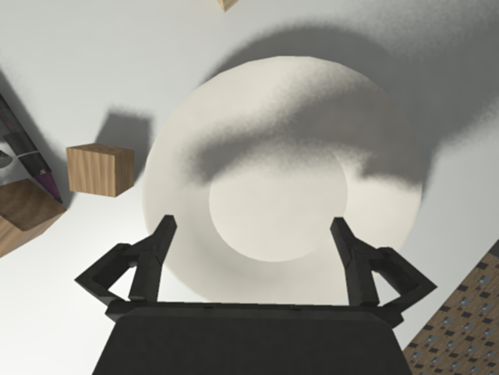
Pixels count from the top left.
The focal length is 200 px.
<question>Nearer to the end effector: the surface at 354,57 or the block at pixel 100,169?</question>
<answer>the block at pixel 100,169</answer>
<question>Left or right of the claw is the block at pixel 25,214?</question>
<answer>left</answer>
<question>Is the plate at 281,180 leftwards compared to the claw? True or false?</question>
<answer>false</answer>
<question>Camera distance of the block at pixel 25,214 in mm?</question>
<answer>135mm</answer>
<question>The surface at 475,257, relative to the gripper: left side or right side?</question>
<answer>right</answer>
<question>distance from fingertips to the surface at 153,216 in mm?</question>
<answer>71mm</answer>
